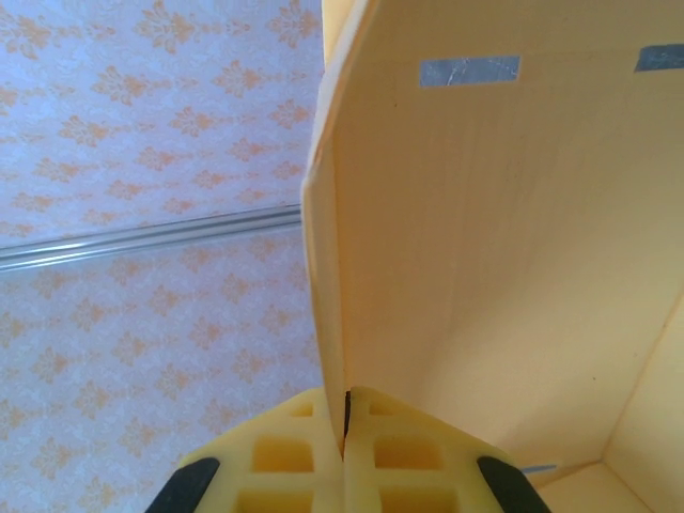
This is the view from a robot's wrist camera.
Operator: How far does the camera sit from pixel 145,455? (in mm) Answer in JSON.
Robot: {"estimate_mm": 643}
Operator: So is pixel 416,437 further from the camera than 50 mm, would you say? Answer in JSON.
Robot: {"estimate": true}
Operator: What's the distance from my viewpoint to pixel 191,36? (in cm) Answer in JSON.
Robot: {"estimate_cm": 40.8}
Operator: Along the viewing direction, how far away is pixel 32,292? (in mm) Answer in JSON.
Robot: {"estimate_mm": 702}
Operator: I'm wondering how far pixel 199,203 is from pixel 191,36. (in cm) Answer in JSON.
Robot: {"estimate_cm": 35.0}
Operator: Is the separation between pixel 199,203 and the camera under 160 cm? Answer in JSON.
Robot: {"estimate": true}
